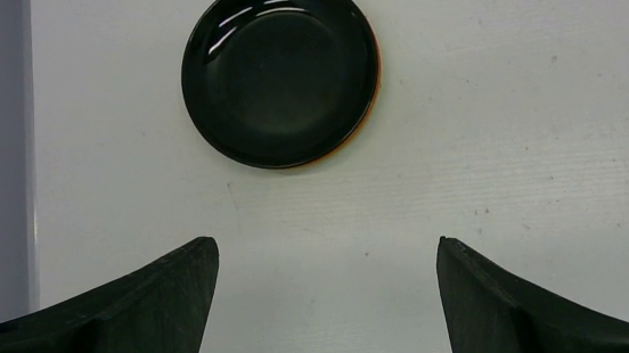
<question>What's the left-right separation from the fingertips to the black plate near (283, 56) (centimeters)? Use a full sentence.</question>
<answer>The left/right displacement of the black plate near (283, 56) relative to the tool tip is 3.9 centimeters left.</answer>
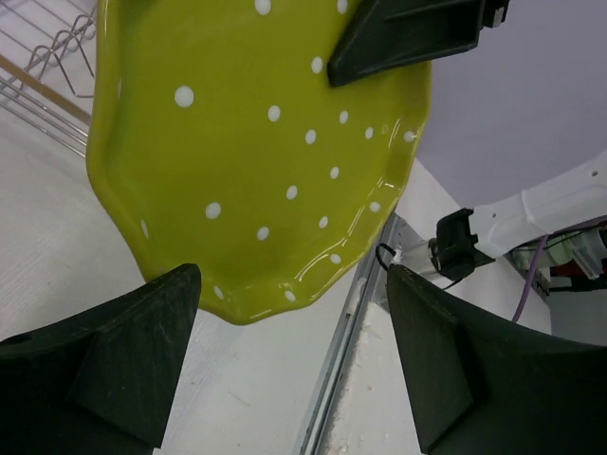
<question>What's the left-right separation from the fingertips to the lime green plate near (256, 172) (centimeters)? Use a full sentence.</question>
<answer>The left/right displacement of the lime green plate near (256, 172) relative to the tool tip is 1.8 centimeters left.</answer>
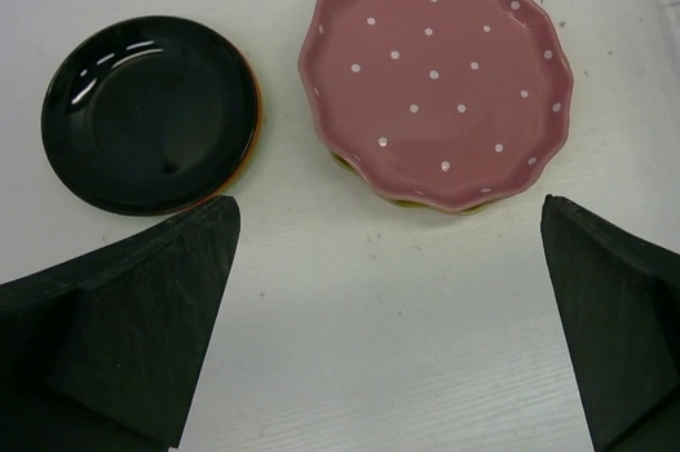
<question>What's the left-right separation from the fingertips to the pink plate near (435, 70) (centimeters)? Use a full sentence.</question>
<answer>The left/right displacement of the pink plate near (435, 70) relative to the tool tip is 2.5 centimeters right.</answer>
